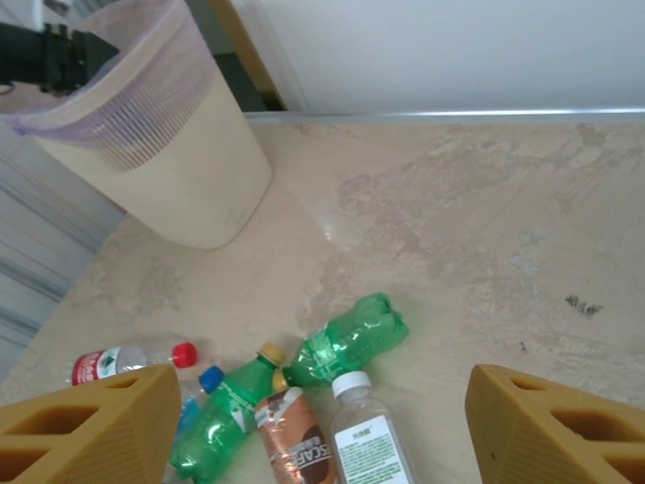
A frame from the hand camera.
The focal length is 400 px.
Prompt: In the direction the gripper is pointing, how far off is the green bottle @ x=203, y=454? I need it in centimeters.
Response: 19.5 centimeters

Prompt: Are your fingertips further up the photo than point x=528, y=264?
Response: No

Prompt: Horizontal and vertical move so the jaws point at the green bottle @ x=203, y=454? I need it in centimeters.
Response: Left by 12.4 centimeters, down by 31.0 centimeters

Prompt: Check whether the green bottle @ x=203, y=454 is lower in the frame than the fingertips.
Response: Yes

